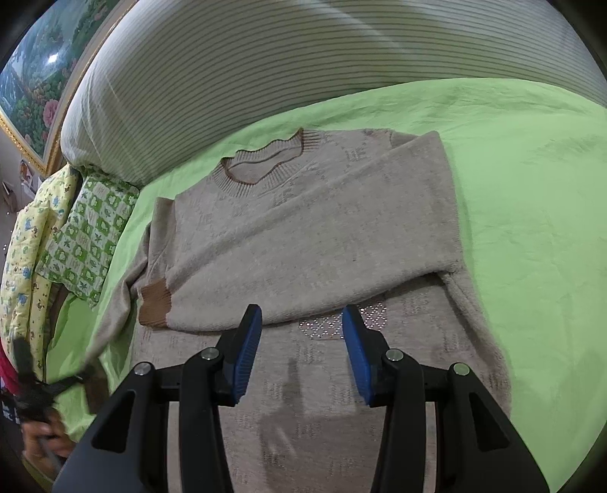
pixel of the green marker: not in this picture
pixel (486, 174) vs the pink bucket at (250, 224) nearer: not in the image
farther one between the beige knit sweater at (311, 235) and pixel (314, 392): the beige knit sweater at (311, 235)
measured distance pixel (444, 118) to pixel (436, 374): 11.9 inches
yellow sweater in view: no
3D distance between the large striped pillow at (304, 57) and pixel (149, 211): 15.7 inches
